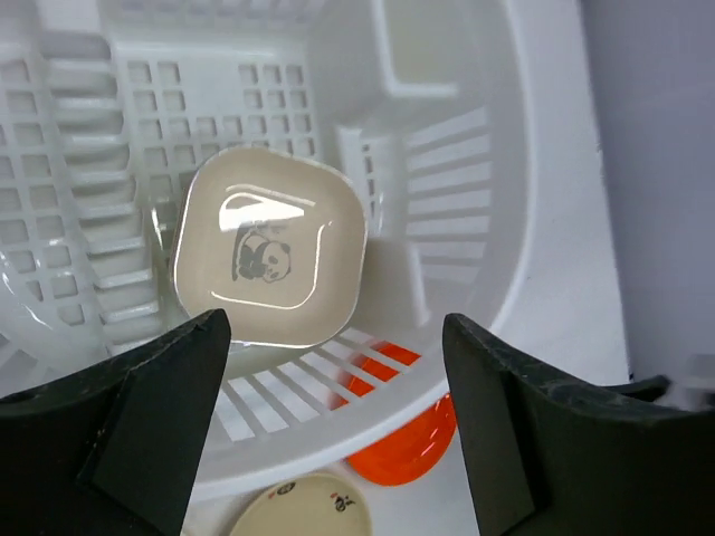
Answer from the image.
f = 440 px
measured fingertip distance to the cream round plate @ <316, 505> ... 344 mm.
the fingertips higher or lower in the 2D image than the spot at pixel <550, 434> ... Higher.
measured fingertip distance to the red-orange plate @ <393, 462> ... 363 mm.
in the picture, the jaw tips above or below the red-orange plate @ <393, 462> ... Above.
